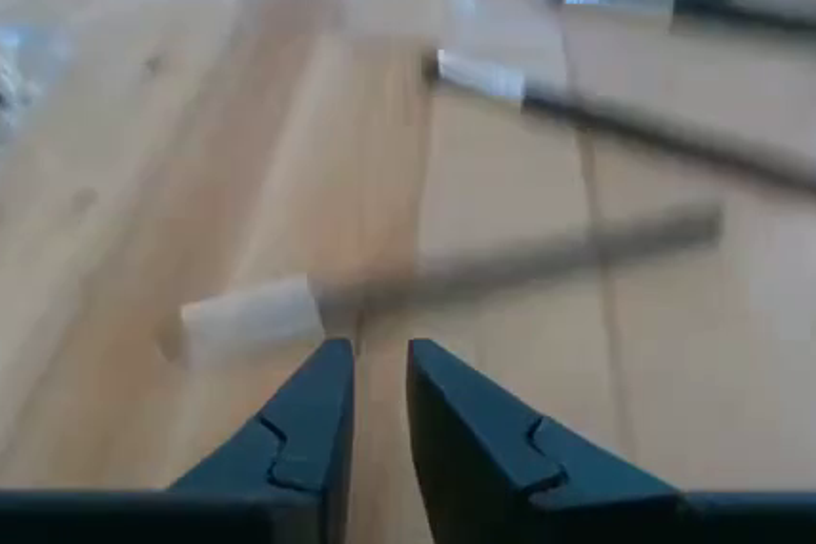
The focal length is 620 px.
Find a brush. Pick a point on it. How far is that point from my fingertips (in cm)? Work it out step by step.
Where the fingertips would meet: at (383, 369), depth ≈ 11.0 cm
Brush: at (298, 310), depth ≈ 14.1 cm
Ahead = object depth - fingertip depth = 14.1 - 11.0 = 3.1 cm
Right of the fingertips ≈ -1.6 cm
Down from the fingertips ≈ -0.8 cm
Distance = √(ahead² + right² + down²) = √(3.1² + (-1.6)² + (-0.8)²) = 3.6 cm
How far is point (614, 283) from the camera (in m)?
0.14
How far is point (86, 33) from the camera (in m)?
0.24
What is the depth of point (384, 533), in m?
0.11
